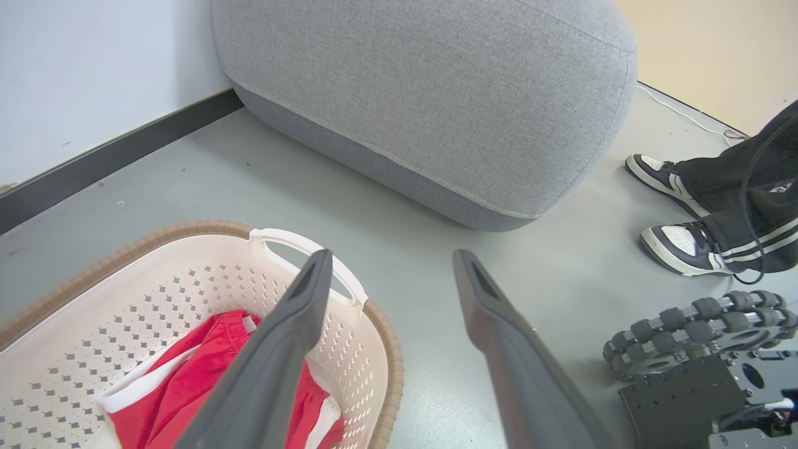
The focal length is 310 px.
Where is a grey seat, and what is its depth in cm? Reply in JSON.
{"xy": [461, 97], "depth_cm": 33.4}
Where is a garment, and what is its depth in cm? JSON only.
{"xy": [713, 175], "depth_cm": 69.2}
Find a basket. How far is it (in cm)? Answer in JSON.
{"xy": [201, 270], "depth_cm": 26.1}
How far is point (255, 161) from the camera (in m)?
0.521
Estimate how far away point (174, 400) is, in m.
0.247
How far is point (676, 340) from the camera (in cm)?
30.1
